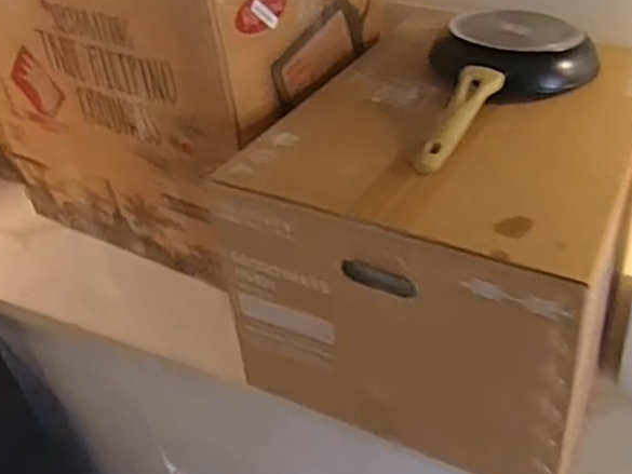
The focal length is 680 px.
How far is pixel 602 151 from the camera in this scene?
753 mm

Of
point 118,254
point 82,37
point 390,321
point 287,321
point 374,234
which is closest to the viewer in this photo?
point 374,234

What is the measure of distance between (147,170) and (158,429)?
472 millimetres

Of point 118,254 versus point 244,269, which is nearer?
point 244,269

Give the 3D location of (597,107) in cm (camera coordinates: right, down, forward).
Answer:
(33.7, -15.4, 76.8)

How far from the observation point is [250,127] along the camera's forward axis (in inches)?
35.53

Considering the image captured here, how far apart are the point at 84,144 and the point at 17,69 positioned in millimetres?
143

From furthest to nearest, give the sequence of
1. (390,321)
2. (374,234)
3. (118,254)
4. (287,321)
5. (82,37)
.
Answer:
1. (118,254)
2. (82,37)
3. (287,321)
4. (390,321)
5. (374,234)

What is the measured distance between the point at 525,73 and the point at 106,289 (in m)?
0.76

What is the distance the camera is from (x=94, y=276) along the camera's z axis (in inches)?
47.90

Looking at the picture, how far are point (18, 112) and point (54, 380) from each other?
50.4 centimetres

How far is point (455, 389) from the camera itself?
0.77 meters

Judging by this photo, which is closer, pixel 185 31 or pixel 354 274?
pixel 354 274

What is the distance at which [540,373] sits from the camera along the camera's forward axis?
0.68 m

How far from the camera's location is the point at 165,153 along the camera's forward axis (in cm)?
97.2

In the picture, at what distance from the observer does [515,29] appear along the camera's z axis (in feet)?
2.87

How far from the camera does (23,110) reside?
43.79 inches

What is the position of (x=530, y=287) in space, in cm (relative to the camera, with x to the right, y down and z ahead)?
(19.7, 4.6, 61.4)

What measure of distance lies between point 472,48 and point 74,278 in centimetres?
75.8

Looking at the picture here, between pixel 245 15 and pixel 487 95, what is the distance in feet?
1.02

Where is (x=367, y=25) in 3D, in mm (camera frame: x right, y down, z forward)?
(81, -332, 1039)

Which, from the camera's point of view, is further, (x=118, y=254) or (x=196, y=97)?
(x=118, y=254)

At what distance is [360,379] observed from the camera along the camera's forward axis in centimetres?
84.2
